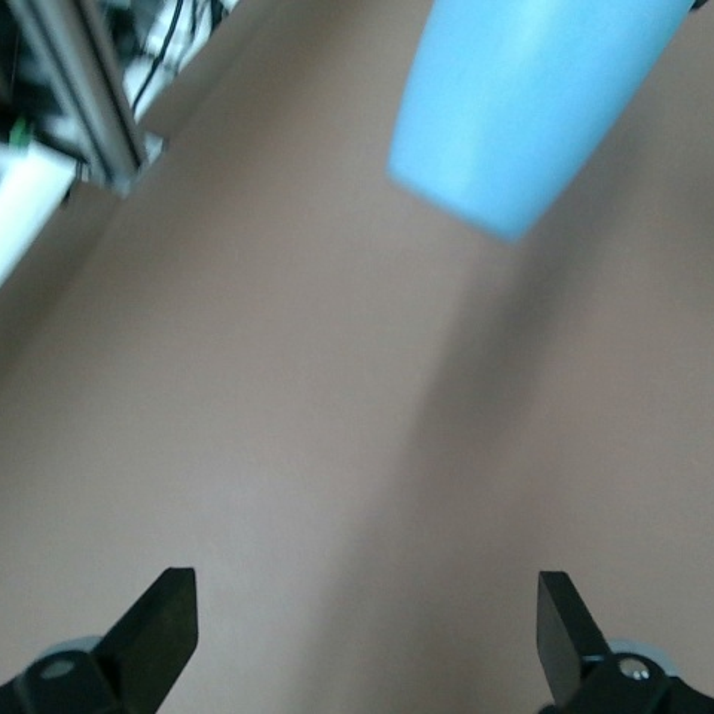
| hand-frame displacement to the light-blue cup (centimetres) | right 4.9; up 15.6; forward 5.0 |
